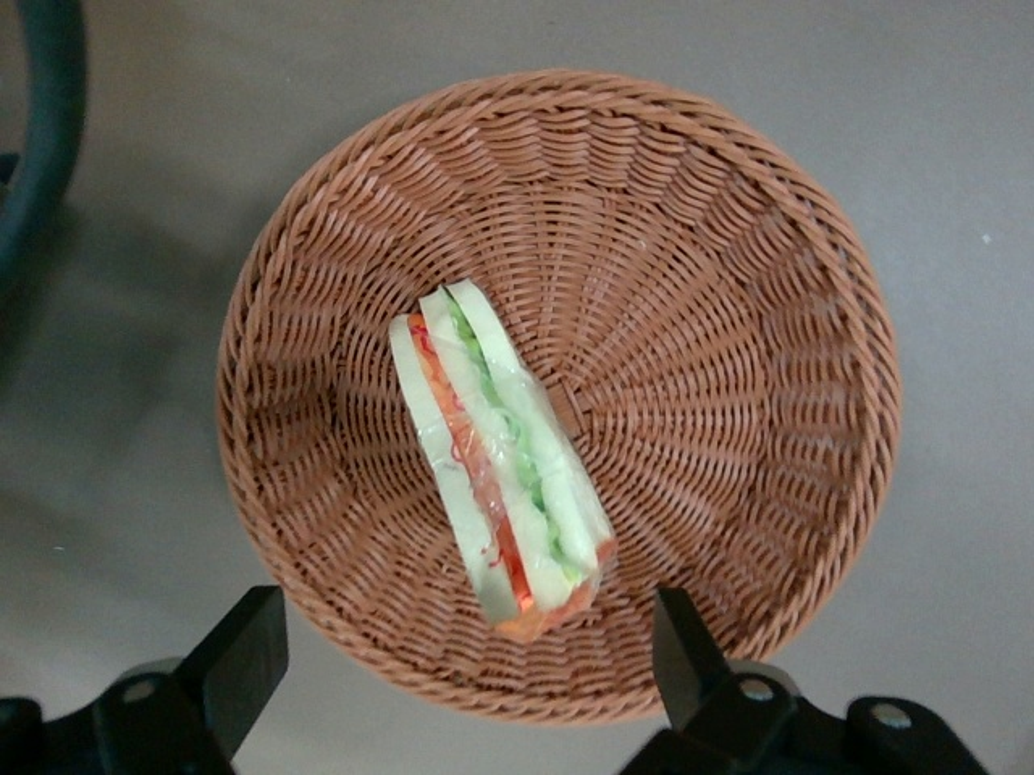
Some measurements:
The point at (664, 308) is 1.7 centimeters above the tabletop.
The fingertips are 16.8 centimeters off the tabletop.
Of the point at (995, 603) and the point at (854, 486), the point at (854, 486) is higher.
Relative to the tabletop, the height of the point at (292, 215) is 5.4 centimeters.
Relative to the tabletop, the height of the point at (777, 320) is 2.2 centimeters.
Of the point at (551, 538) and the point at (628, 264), the point at (551, 538) is higher.
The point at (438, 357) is 5.3 centimeters above the tabletop.
